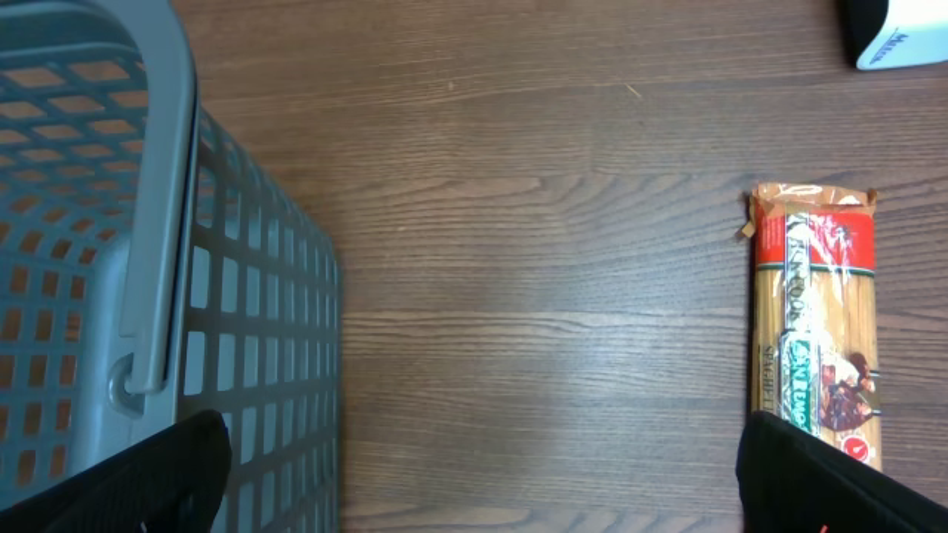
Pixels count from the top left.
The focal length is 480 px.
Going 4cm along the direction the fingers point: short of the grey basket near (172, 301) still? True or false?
True
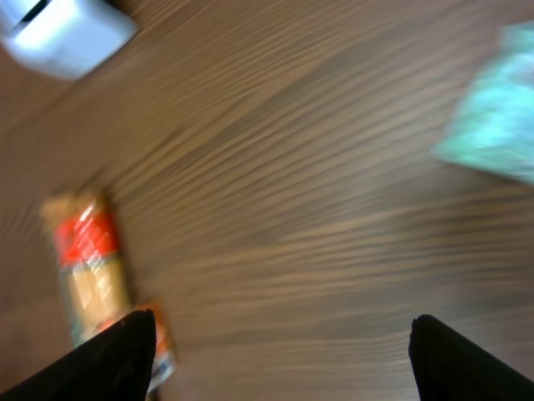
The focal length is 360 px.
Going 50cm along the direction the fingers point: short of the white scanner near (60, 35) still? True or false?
False
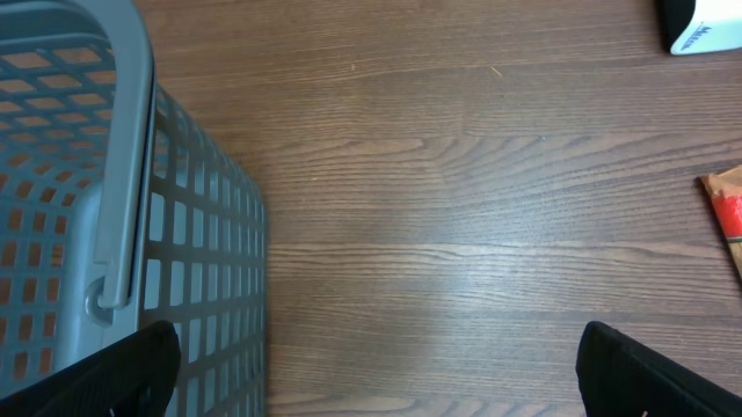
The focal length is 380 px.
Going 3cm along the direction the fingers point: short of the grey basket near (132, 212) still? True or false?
True
